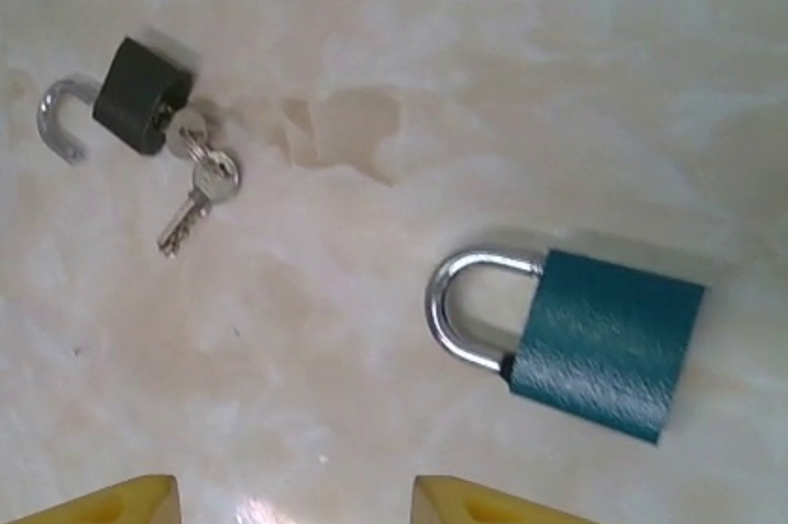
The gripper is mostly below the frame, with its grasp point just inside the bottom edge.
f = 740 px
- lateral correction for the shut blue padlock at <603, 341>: right
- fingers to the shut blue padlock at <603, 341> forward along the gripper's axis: 3 in
